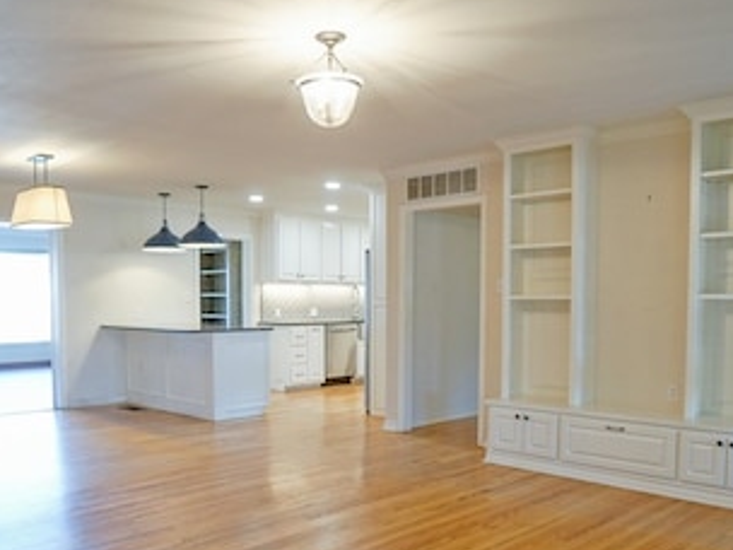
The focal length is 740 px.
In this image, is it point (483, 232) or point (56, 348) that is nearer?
point (483, 232)

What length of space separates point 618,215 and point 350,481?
2.81 m

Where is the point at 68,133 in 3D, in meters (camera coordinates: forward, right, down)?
(5.71, -2.28, -1.05)

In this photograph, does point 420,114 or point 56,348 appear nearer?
point 420,114

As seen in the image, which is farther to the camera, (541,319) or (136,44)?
(541,319)

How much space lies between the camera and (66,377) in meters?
8.55

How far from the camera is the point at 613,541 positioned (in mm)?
3869

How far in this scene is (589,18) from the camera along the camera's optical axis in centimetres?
353

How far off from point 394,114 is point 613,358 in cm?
246

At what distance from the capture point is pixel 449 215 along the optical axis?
7.69 meters

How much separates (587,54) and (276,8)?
65.8 inches

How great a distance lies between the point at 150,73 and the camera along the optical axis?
4247 millimetres

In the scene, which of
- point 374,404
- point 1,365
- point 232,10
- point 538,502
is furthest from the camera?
point 1,365

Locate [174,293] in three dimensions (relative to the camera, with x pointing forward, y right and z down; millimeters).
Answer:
(9732, -2553, 268)

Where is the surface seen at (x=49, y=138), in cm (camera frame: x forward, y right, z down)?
(586, -249, -105)

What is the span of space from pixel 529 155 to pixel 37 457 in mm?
4726

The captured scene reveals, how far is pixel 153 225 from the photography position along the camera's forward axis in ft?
31.1

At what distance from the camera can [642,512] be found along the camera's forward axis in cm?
441

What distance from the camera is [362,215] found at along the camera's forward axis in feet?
36.2

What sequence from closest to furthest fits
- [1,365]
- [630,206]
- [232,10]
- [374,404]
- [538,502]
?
[232,10], [538,502], [630,206], [374,404], [1,365]

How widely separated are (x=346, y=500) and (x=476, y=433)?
2.63 meters

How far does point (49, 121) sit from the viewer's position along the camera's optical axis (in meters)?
5.32

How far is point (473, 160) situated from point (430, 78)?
89.8 inches
